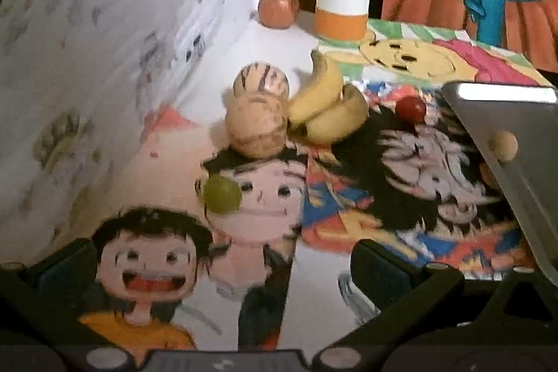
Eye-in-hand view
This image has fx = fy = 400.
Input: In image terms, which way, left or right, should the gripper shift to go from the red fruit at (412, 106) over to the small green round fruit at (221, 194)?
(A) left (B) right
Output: (A)
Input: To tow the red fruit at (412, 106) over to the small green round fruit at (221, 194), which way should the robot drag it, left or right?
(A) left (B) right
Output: (A)
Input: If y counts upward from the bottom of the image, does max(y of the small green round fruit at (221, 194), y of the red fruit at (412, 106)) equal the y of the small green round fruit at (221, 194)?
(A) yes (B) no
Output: (B)
